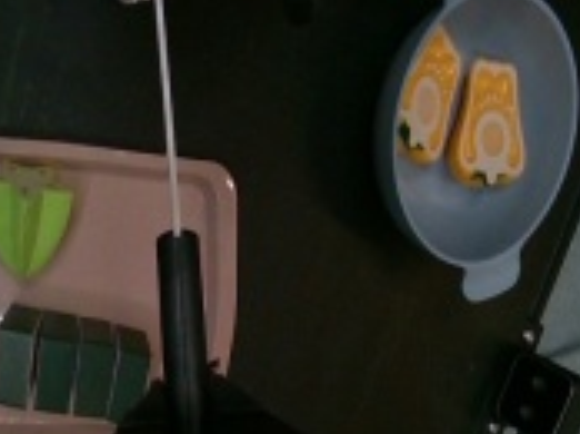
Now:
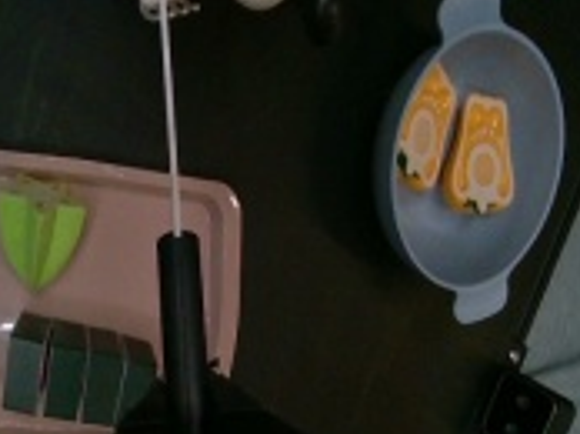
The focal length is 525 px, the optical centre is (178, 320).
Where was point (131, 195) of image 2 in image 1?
[121, 179]
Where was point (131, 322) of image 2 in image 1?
[125, 311]
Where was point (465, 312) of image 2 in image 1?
[474, 289]
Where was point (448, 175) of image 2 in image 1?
[454, 146]
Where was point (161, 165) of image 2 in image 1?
[151, 146]
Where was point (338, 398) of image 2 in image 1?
[343, 385]
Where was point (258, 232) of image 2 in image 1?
[255, 213]
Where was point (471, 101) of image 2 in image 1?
[478, 67]
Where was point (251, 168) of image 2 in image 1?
[246, 147]
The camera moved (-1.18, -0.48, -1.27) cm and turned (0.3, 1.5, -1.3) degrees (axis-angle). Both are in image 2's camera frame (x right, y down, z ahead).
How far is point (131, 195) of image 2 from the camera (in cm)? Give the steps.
In image 1: (121, 179)
Lens distortion: small, but non-square pixels can throw off triangulation
Estimated depth: about 33.5 cm
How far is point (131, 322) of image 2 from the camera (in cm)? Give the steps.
In image 1: (125, 311)
Lens distortion: small
Corrected for the turn = (125, 311) rotated by (-0.3, -1.5, 1.3) degrees = (111, 312)
Shift in x = 111 - 131 = -20 px
Pixels from centre = 111 - 178 = -67 px
Depth = (focal length * move right - pixels from centre * move ahead) / shift = (525 * (-1.18) - (-67) * (-1.27)) / (-20) = (-619.5 - 85.09) / (-20) = -704.59 / (-20) = 35.2 cm
